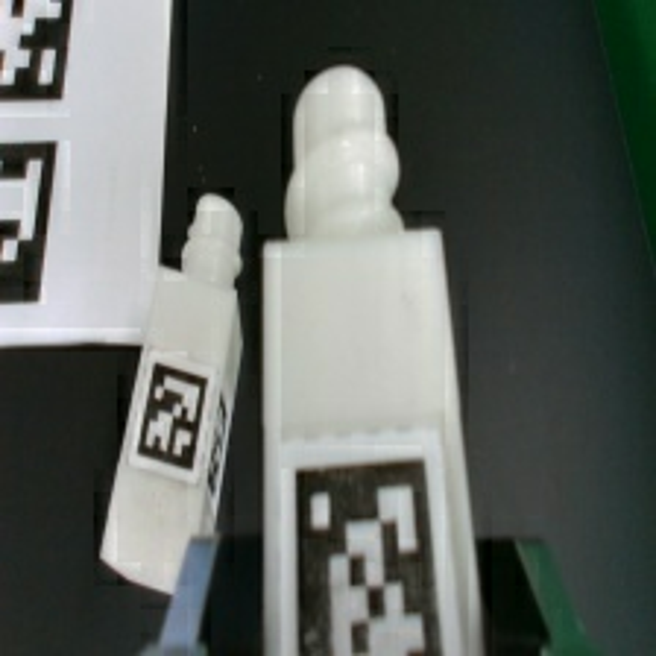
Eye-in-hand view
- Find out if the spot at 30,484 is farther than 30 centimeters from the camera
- no
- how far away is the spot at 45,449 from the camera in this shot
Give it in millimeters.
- 187 millimeters
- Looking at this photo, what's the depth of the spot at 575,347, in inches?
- 8.9 inches
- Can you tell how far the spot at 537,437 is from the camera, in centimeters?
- 21.3 centimeters
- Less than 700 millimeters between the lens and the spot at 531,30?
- yes
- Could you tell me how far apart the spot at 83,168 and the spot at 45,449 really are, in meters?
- 0.077 meters
